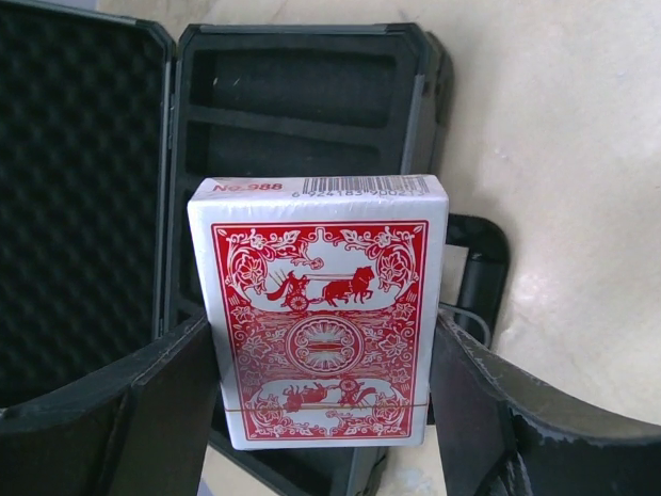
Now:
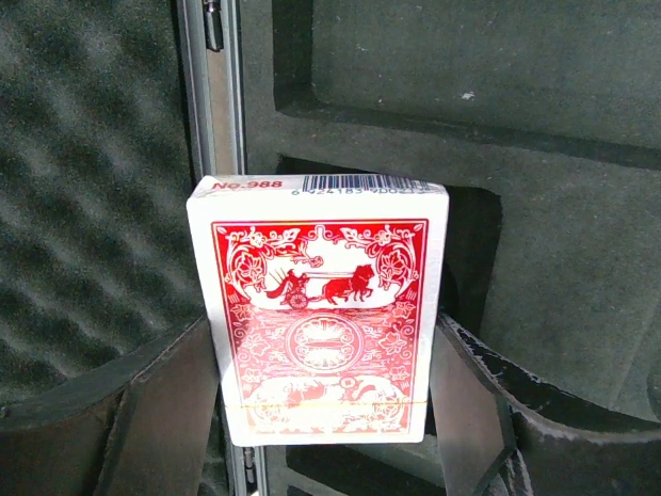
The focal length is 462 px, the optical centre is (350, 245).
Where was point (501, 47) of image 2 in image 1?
[256, 156]
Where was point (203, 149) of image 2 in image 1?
[160, 182]
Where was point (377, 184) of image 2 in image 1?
moved
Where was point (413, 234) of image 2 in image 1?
moved
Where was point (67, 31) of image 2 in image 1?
[124, 136]
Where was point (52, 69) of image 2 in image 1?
[116, 147]
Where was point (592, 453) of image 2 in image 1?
on the gripper
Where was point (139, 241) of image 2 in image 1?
[131, 215]
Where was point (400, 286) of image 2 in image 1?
moved
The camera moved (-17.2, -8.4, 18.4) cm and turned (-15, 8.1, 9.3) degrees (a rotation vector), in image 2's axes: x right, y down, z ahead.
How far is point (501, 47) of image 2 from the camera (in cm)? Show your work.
In image 1: (256, 156)
Lens distortion: small
Corrected for the turn = (256, 156) rotated by (15, -8.1, -9.3) degrees = (148, 39)
Parallax in x = 148 − 501 = -353 px
Pixels from centre = 148 − 350 = -202 px
Depth = (focal length × move right − pixels from centre × move ahead) / parallax = (462 × (-17.2) − (-202) × 18.4) / (-353) = (-7946.4 − (-3716.8)) / (-353) = -4229.6 / (-353) = 12.0 cm
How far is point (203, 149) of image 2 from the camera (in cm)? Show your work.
In image 1: (160, 182)
Lens distortion: small
Corrected for the turn = (160, 182) rotated by (15, -8.1, -9.3) degrees = (42, 85)
Parallax in x = 42 − 203 = -161 px
Pixels from centre = 42 − 350 = -308 px
Depth = (focal length × move right − pixels from centre × move ahead) / parallax = (462 × (-17.2) − (-308) × 18.4) / (-161) = (-7946.4 − (-5667.2)) / (-161) = -2279.2 / (-161) = 14.2 cm
